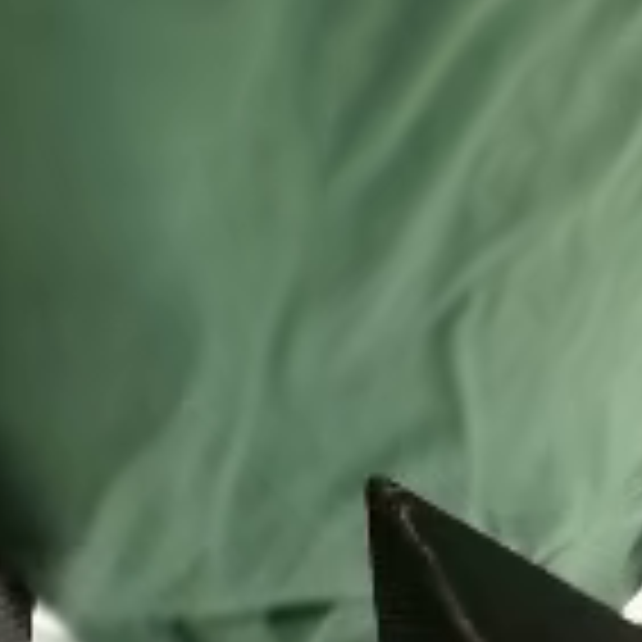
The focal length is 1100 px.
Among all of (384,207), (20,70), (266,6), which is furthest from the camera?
(384,207)

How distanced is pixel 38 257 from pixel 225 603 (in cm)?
11.1

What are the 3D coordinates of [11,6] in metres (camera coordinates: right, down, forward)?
(-0.041, -0.041, 0.142)

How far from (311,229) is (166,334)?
0.137ft

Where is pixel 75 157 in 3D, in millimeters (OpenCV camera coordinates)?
(-36, -24, 161)

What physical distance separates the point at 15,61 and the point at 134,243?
0.134ft

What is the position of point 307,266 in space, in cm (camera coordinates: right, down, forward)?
(-0.3, -1.1, 22.3)

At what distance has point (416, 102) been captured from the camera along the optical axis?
9.10 inches

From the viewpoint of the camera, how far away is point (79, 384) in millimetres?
180

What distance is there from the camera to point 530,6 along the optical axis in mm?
254

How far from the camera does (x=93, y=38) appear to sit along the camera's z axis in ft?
0.510

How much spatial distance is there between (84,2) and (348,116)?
73 millimetres

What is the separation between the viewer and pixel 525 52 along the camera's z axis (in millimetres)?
260

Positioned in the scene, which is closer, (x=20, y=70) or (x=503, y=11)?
(x=20, y=70)

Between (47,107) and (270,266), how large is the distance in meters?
0.069

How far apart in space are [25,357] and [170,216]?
0.035m

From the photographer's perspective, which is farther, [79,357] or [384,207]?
[384,207]

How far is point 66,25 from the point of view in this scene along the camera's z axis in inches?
5.93

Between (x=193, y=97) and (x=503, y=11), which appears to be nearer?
(x=193, y=97)

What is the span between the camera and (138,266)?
0.181m

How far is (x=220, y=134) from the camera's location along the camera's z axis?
186 millimetres

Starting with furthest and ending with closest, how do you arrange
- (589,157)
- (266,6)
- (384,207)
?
(589,157) → (384,207) → (266,6)

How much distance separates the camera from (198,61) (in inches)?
6.89
